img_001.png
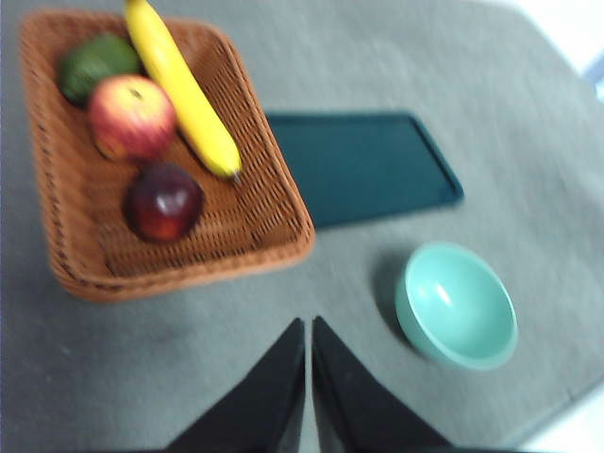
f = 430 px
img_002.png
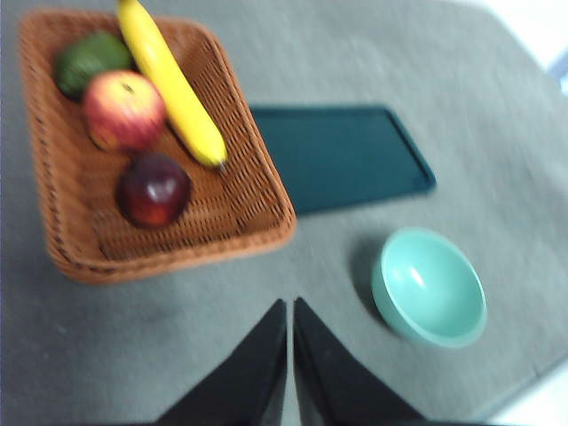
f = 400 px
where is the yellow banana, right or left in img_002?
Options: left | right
left

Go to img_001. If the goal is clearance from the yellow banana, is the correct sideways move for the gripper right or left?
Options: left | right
right

